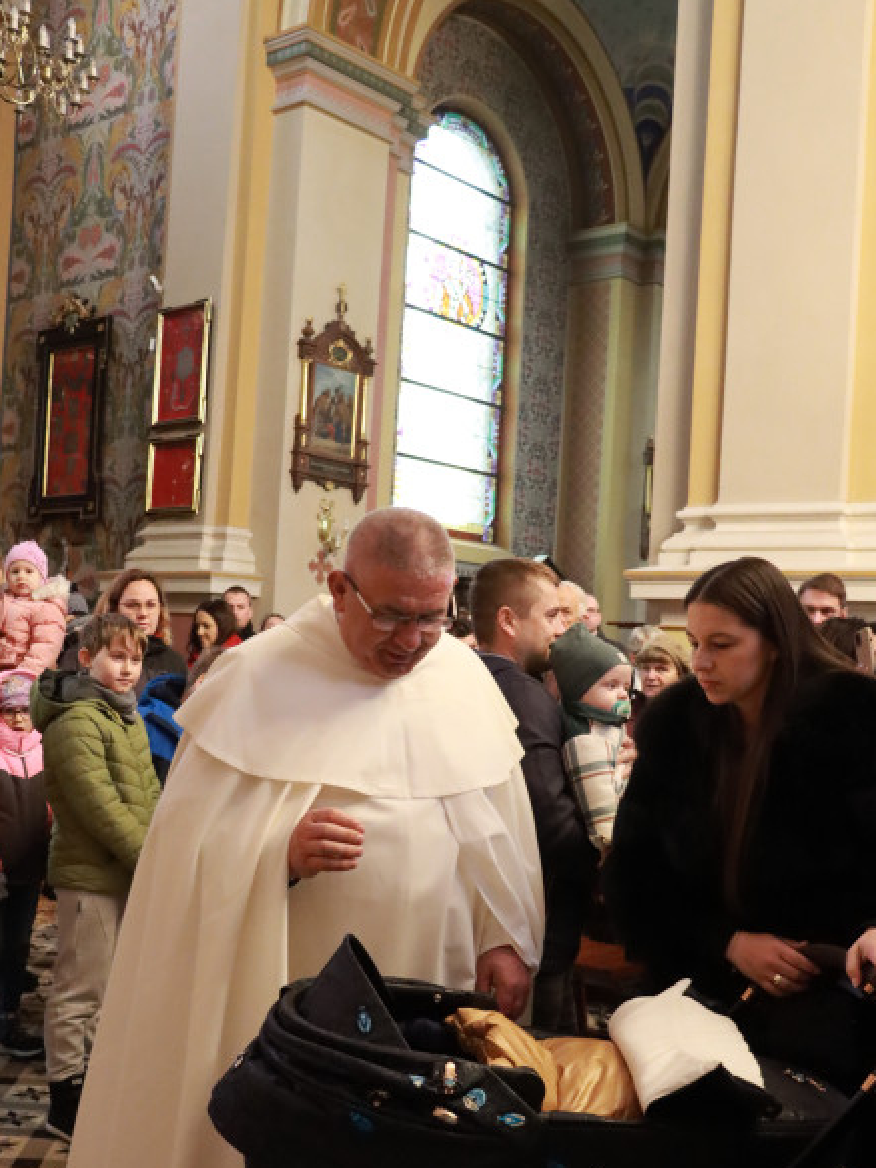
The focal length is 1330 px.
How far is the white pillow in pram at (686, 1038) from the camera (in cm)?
185.1
